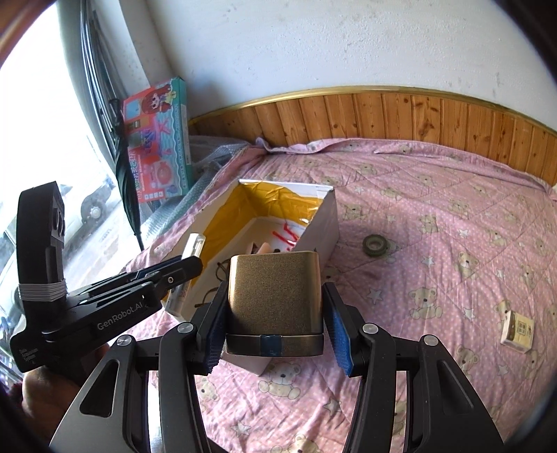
**Question:** Find a dark tape roll and give the pixel.
**Answer:** (374, 245)

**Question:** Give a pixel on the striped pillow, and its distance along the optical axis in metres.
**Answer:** No striped pillow visible.

**Question:** Give a pixel on the gold rectangular case, and its distance along the optical axis in metres.
**Answer:** (274, 299), 0.098 m

**Question:** Is the box @ (323, 223) at less than 0.75 m from the camera? Return a boolean.
**Answer:** True

